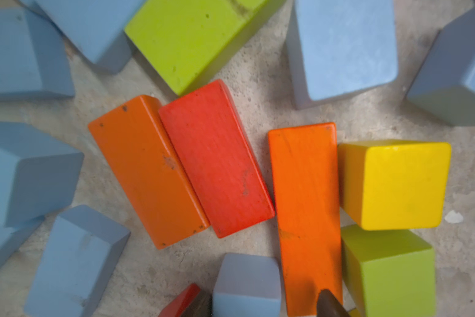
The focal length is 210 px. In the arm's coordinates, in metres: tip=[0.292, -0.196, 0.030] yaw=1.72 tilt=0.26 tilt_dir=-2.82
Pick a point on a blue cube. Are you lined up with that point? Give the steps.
Blue cube: at (246, 304)
Spot straight below the gripper: (266, 294)
Error right in the image ≈ -0.008 m
Error up in the image ≈ 0.002 m
Image right, in the arm's axes = (cos(yaw), sin(yaw)) = (cos(1.72), sin(1.72)) = (-0.149, 0.989)
Image up, in the arm's axes = (-sin(yaw), cos(yaw)) = (-0.989, -0.149)
Move = error right × image right + error up × image up = -0.008 × (-0.149, 0.989) + 0.002 × (-0.989, -0.149) = (-0.001, -0.008) m
New position = tip + move = (0.292, -0.196) + (-0.001, -0.008) = (0.291, -0.204) m
Distance to move = √((-0.001)² + (-0.008)²) = 0.008 m
Lined up (within 0.02 m)? 0.008 < 0.02, so yes
